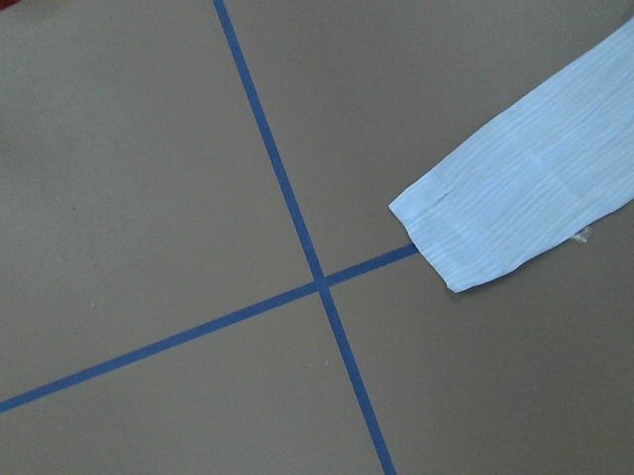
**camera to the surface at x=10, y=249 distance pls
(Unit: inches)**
18.6 inches

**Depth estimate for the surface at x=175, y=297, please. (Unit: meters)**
0.445 meters

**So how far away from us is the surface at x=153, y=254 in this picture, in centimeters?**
45.2 centimeters

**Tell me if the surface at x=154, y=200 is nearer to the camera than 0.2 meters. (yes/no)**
No

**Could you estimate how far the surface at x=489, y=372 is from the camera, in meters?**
0.402 meters

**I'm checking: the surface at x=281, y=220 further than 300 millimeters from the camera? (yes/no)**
Yes

